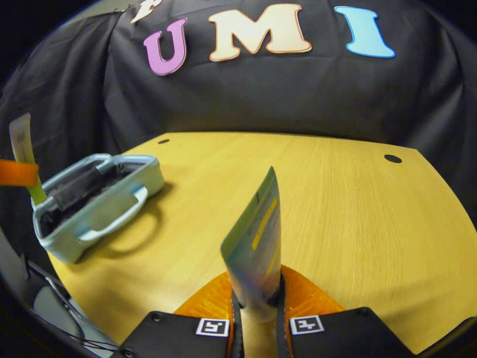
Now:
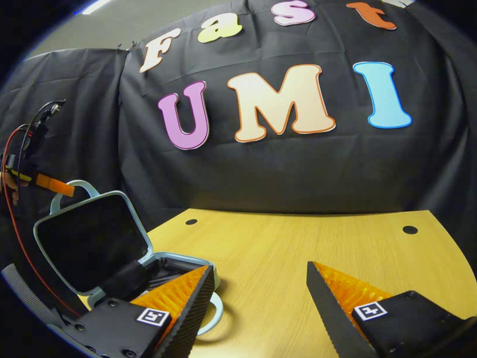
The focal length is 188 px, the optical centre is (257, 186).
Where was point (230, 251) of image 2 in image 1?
[188, 161]
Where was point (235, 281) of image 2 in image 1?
[180, 185]
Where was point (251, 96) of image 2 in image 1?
[229, 26]
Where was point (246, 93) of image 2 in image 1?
[224, 23]
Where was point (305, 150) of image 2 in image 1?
[279, 67]
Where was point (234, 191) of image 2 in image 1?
[207, 110]
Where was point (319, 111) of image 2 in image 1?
[295, 36]
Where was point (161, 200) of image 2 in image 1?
[140, 128]
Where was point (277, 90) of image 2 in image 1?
[255, 20]
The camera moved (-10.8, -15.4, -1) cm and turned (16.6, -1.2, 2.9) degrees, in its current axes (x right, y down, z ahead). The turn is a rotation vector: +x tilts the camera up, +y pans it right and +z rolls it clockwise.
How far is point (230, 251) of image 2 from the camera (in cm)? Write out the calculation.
Same point in image 1: (188, 161)
Lens distortion: too large to triangulate
Estimated depth ≈ 56.0 cm
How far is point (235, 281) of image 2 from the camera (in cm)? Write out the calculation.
Same point in image 1: (180, 185)
Lens distortion: too large to triangulate
Estimated depth ≈ 42.8 cm
